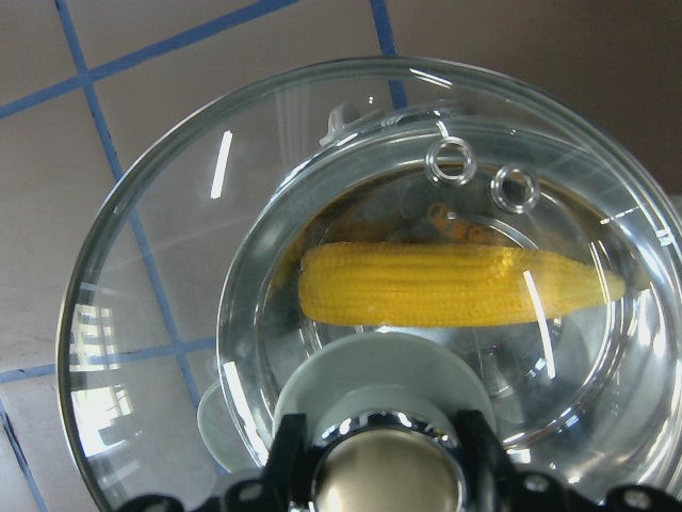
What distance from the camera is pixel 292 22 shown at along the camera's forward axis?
0.349 meters

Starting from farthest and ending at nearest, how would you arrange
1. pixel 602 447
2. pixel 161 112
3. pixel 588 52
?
pixel 161 112
pixel 588 52
pixel 602 447

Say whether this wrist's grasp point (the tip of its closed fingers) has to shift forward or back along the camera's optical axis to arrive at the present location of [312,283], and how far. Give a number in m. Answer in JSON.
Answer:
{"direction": "forward", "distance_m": 0.099}

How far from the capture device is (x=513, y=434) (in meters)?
0.263

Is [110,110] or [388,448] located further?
[110,110]

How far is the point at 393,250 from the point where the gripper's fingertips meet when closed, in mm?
108

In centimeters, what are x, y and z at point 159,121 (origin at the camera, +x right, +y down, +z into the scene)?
(-15.0, -10.5, 39.2)

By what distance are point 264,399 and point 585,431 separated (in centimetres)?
16.0

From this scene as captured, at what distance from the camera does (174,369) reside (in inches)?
16.07

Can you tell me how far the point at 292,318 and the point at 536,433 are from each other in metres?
0.141

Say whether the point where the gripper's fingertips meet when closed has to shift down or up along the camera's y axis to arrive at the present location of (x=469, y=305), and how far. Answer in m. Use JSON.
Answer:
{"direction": "up", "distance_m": 0.033}

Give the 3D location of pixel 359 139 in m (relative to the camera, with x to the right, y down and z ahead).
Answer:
(0.005, -0.050, 0.219)

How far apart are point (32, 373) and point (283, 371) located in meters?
0.366

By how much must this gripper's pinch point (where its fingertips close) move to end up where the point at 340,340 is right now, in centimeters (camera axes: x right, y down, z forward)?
(-1.3, -3.1, 0.4)

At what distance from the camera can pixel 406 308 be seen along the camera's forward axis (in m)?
0.255

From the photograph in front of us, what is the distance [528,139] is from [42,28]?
0.405 metres

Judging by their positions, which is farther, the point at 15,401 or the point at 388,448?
the point at 15,401

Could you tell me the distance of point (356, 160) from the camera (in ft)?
0.746

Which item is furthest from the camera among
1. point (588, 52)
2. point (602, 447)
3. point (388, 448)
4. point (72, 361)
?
point (588, 52)

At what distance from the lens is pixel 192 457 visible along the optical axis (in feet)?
1.409

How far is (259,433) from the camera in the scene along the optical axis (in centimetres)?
25.7

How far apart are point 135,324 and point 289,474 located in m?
0.320

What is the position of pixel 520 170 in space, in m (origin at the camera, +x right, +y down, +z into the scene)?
(0.075, -0.036, 0.213)

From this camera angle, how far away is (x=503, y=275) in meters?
0.243

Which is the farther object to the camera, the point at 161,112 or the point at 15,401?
the point at 15,401

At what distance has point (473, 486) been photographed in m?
0.138

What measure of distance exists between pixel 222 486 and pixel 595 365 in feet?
0.629
